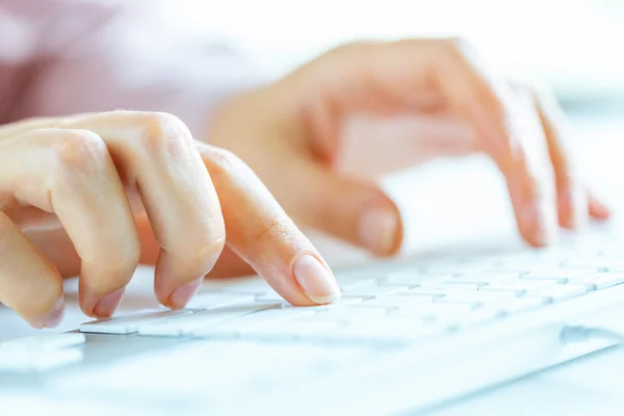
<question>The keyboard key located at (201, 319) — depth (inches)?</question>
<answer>10.2</answer>
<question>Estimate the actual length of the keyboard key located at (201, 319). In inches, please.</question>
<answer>1.1</answer>
